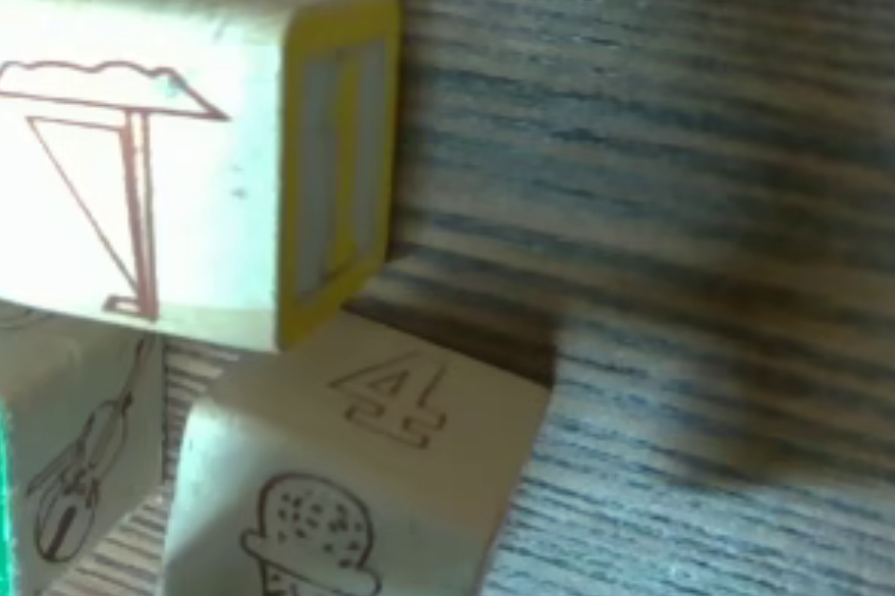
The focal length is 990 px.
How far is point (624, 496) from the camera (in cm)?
11.4
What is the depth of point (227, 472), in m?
0.090
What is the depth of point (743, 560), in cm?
11.2
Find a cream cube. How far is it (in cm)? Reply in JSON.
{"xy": [361, 435], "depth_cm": 9.2}
